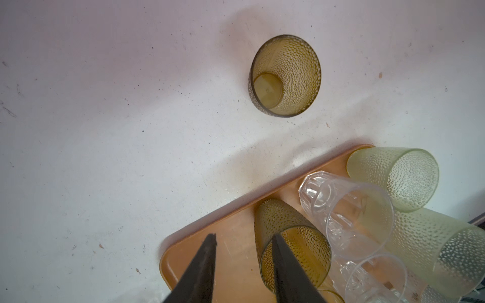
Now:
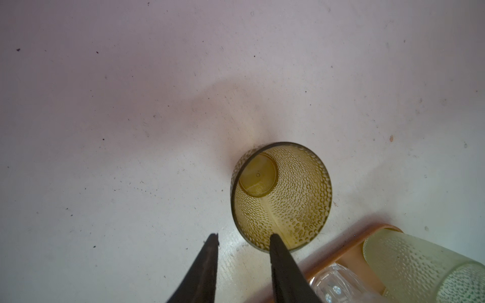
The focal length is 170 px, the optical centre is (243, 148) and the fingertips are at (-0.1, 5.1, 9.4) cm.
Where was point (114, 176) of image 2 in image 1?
[159, 78]
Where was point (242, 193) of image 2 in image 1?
[255, 101]
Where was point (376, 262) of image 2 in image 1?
[355, 171]
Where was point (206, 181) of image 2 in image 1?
[227, 91]
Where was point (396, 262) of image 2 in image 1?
[368, 160]
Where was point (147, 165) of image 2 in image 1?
[183, 72]
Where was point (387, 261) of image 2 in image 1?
[363, 163]
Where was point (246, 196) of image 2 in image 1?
[258, 105]
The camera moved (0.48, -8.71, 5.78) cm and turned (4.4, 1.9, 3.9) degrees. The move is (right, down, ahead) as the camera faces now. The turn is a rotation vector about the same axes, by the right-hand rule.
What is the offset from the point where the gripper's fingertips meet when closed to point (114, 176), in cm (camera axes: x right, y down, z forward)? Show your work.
Match in image 1: (159, 78)
Lens distortion: small, but non-square pixels can throw off triangulation
Depth ≈ 16.8 cm
Right of the camera ≈ -12.8 cm
Down from the camera ≈ 2.6 cm
Offset = (right, down, depth) − fingertips = (-12.8, 2.6, 16.8) − (-0.1, 5.1, 9.4) = (-12.7, -2.5, 7.4) cm
Between the fingers? no
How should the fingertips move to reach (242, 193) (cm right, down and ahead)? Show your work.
Match in image 1: (255, 101)
Lens distortion: small, but non-square pixels can throw off triangulation
Depth ≈ 18.6 cm
Right of the camera ≈ -0.1 cm
Down from the camera ≈ 4.5 cm
Offset = (right, down, depth) − fingertips = (-0.1, 4.5, 18.6) − (-0.1, 5.1, 9.4) = (0.0, -0.6, 9.2) cm
Between the fingers? no
